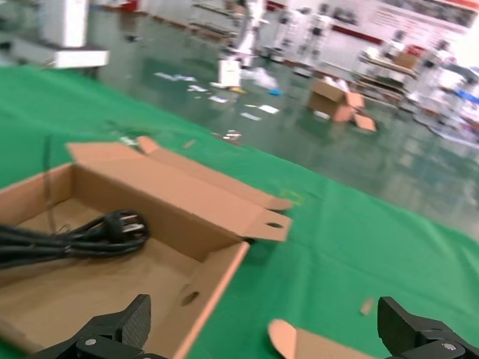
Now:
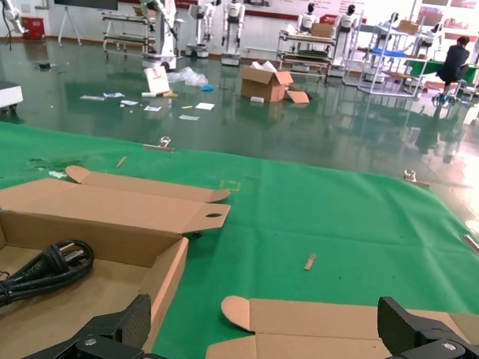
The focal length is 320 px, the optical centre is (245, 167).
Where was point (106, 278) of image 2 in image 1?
[156, 261]
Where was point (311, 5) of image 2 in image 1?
[401, 32]
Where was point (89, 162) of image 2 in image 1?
[160, 137]
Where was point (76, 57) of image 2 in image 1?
[159, 35]
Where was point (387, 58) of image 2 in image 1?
[469, 103]
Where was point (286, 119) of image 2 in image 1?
[344, 142]
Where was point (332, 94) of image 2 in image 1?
[398, 128]
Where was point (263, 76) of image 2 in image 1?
[334, 94]
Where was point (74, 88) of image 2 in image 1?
[151, 64]
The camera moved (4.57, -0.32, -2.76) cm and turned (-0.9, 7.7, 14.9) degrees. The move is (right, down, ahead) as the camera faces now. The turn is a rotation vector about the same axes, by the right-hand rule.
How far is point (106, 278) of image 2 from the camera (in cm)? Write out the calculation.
In image 1: (156, 261)
Lens distortion: small
Without the rotation = (156, 261) rotated by (0.9, -7.7, -14.9) degrees = (137, 286)
Shift in x = 137 - 106 = 31 px
Pixels from centre = 137 - 245 = -108 px
Depth = (focal length * move right - pixels from centre * move ahead) / shift = (320 * 4.57 - (-108) * (-2.76)) / 31 = (1462.4 - 298.08) / 31 = 1164.32 / 31 = 37.6 cm
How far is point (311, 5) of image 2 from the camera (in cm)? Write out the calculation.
In image 1: (401, 32)
Lens distortion: small
Without the rotation = (401, 32) rotated by (0.9, -7.7, -14.9) degrees = (314, 4)
Shift in x = 314 - 311 = 3 px, too small to triangulate
Depth by eye: about 515.9 cm
